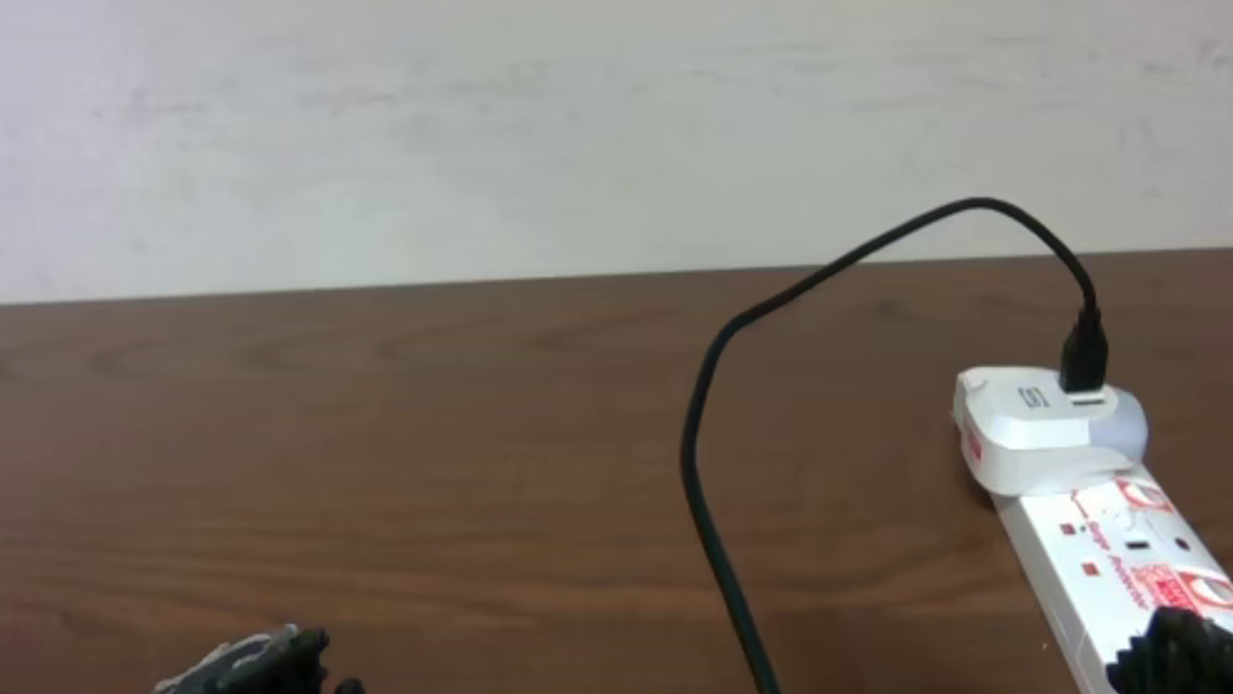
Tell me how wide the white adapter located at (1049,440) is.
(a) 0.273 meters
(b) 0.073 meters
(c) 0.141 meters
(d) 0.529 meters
(b) 0.073 meters
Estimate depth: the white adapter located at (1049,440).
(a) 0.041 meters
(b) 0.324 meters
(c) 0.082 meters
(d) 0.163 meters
(b) 0.324 meters
